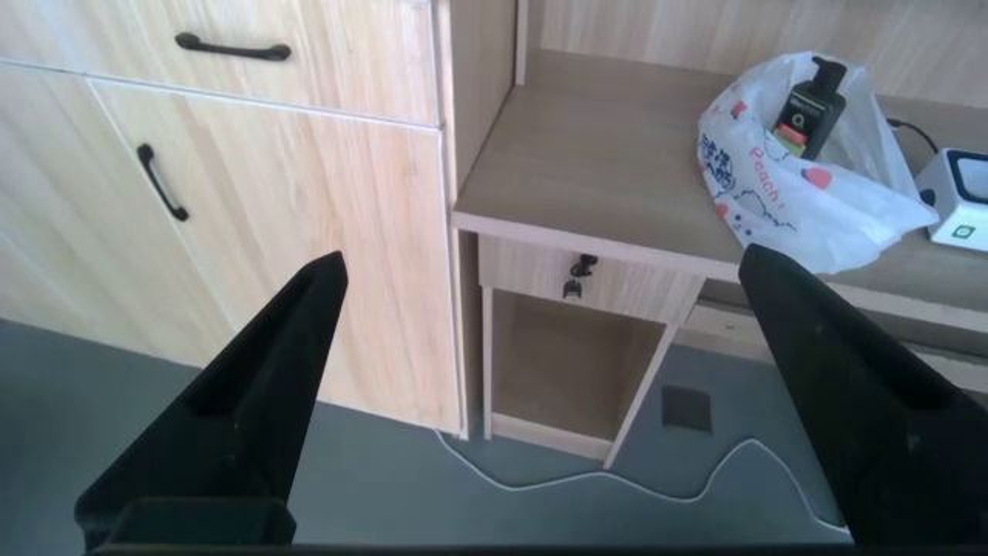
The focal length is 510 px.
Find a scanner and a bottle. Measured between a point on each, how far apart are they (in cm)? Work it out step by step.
Scanner: pixel (965, 193), depth ≈ 53.0 cm
Bottle: pixel (806, 111), depth ≈ 58.5 cm
Gap across the image ≈ 16.8 cm
Depth gap = 58.5 − 53.0 = 5.5 cm
Total distance = √(gap across the image² + depth gap²) = √(16.8² + 5.5²) = 17.7 cm
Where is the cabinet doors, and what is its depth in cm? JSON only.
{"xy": [232, 216], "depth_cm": 65.4}
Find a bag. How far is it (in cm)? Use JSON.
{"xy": [772, 186], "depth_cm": 50.7}
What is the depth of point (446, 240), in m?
0.599
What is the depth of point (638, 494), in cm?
97.3
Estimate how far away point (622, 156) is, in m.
0.633
